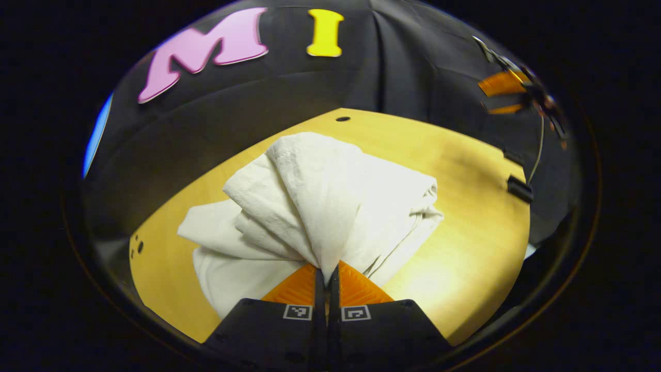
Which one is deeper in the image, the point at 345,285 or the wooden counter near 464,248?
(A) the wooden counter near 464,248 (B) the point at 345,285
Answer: A
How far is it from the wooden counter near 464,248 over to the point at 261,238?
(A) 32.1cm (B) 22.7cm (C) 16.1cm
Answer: B
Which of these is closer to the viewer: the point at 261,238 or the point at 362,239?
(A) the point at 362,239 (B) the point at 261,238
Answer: B
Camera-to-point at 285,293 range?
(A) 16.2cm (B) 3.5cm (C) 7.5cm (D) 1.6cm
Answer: C
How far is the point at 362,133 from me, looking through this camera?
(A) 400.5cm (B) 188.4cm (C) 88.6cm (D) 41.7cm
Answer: D
